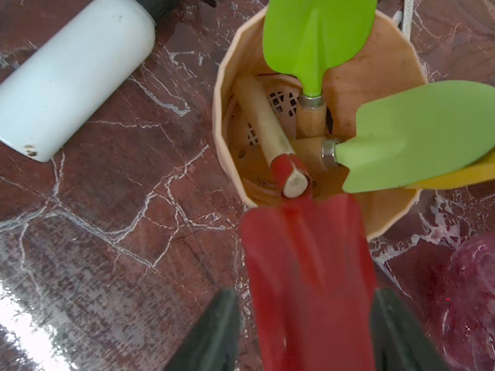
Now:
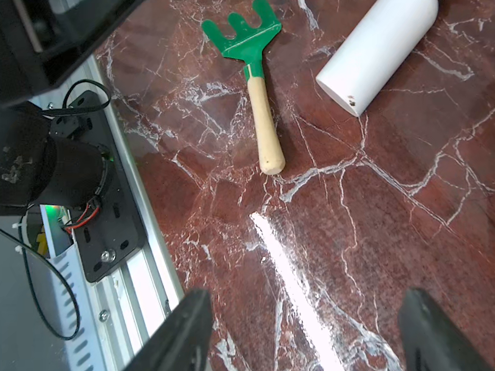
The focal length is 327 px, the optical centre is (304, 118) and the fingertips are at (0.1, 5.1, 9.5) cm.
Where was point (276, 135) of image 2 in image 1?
out of view
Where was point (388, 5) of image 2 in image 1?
[88, 32]
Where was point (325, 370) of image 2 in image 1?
out of view
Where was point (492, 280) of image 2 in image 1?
[191, 308]
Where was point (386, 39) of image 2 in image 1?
[82, 76]
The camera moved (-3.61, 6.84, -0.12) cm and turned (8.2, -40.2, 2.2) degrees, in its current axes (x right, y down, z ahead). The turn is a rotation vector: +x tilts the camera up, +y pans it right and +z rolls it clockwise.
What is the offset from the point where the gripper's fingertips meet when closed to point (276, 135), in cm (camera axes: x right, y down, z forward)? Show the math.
Match in image 1: out of view, so can't triangulate
Depth by eye ≈ 29.4 cm
Right of the camera = (x - centre x) * depth / focal length = (276 - 304) * 29.4 / 327 = -2.5 cm
Down from the camera = (y - centre y) * depth / focal length = (135 - 118) * 29.4 / 327 = 1.5 cm
Offset = (right, down, depth) - fingertips = (-2.5, 1.5, 29.4) - (0.1, 5.1, 9.5) = (-2.6, -3.6, 19.9) cm
If I closed now, would that point be between the fingertips? no
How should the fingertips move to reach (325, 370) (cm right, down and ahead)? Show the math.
Match in image 1: out of view, so can't triangulate
Depth by eye ≈ 24.7 cm
Right of the camera ≈ 1.6 cm
Down from the camera ≈ 17.8 cm
Offset = (right, down, depth) - fingertips = (1.6, 17.8, 24.7) - (0.1, 5.1, 9.5) = (1.5, 12.7, 15.2) cm
If I closed now, would that point be between the fingertips? no
